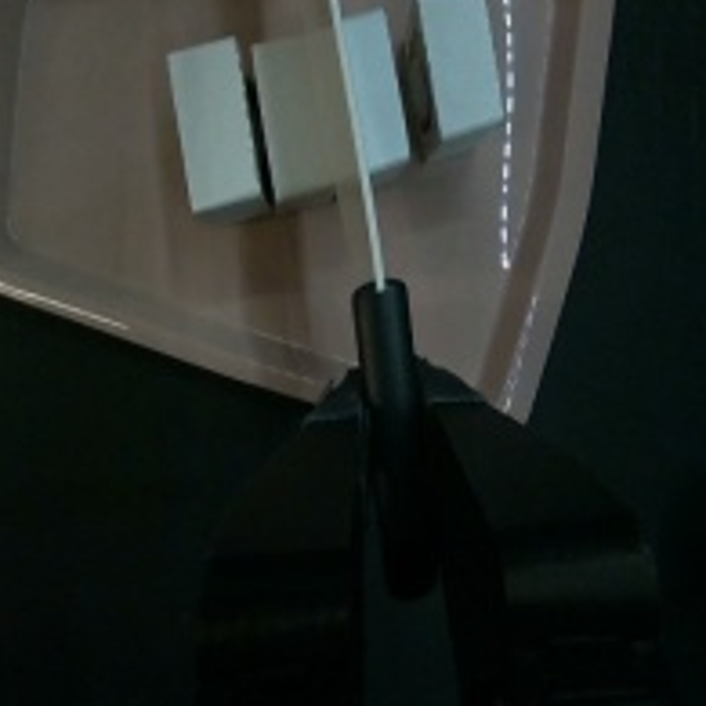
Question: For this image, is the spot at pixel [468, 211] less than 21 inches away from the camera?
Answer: yes

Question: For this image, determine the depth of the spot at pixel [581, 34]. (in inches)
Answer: 8.9 inches

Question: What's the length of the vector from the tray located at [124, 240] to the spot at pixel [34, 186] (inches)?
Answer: 1.5 inches

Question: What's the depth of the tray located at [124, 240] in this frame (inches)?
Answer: 8.9 inches

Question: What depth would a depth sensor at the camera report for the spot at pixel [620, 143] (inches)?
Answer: 9.5 inches

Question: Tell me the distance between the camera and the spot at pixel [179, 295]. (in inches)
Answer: 8.9 inches

